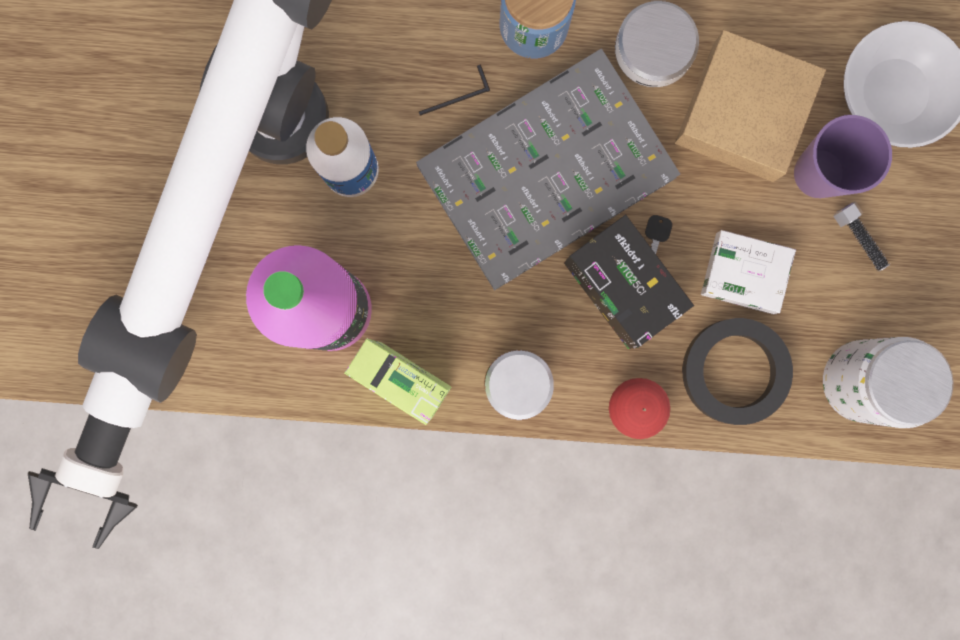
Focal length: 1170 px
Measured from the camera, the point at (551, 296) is 1.24 m away.
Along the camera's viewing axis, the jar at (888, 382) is 1.10 m out.
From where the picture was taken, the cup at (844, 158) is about 1.23 m away.
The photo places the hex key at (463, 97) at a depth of 1.25 m.
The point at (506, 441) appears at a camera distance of 2.14 m.
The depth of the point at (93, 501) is 2.13 m.
